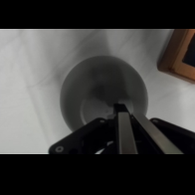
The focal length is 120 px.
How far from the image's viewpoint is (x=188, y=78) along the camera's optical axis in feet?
0.705

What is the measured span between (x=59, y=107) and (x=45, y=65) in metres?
0.091

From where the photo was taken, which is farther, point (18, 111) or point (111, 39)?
point (18, 111)

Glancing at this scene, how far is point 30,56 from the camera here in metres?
0.226

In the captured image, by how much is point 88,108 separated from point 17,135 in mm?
191

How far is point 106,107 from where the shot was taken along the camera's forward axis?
18.2 centimetres

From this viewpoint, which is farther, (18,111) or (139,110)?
(18,111)

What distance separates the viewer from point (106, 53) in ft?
0.759

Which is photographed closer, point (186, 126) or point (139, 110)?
point (139, 110)

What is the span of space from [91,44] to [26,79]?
0.146m

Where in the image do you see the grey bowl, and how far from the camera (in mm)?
[100,91], 182 mm

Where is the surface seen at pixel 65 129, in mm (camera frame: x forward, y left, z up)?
(267, 71, -71)

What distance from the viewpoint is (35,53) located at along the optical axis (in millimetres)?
225

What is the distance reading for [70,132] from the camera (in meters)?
0.270

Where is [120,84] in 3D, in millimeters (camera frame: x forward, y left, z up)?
(197, -38, 22)

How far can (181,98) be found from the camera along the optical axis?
0.860 ft

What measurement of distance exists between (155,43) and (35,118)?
29.0 centimetres

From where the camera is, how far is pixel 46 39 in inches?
8.65
